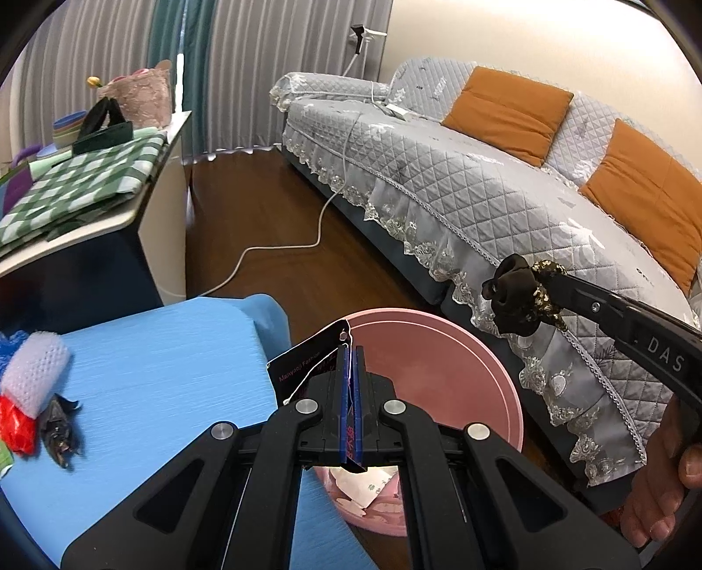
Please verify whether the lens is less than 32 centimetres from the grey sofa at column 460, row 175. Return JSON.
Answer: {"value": false}
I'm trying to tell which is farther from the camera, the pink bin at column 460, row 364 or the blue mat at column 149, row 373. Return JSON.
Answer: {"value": "pink bin"}
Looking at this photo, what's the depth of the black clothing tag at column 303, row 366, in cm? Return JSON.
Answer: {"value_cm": 12.0}
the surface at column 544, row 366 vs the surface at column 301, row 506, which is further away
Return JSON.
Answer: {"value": "surface at column 544, row 366"}
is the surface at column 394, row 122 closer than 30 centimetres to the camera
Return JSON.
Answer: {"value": false}
